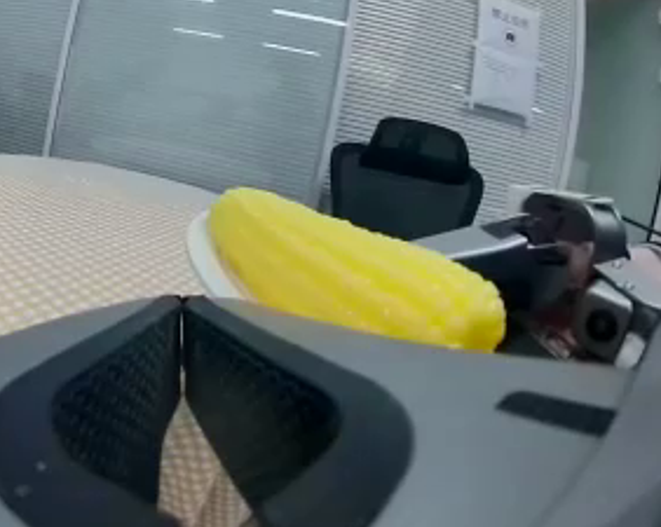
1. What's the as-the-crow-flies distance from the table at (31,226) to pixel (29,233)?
33 mm
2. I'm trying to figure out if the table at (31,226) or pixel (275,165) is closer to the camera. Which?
The table at (31,226)
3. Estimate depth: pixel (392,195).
1207 mm
